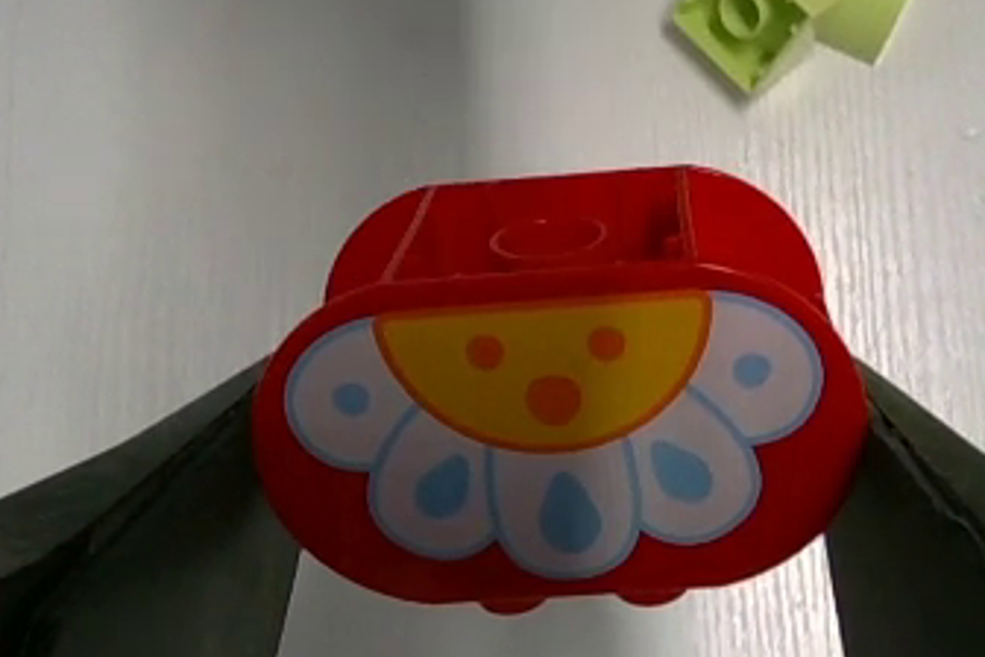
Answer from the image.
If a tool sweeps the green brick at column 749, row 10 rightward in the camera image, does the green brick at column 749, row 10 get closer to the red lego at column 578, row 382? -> No
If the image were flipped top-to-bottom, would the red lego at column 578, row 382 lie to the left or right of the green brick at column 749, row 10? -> Left
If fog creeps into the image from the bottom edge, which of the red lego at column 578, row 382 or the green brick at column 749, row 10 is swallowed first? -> The red lego
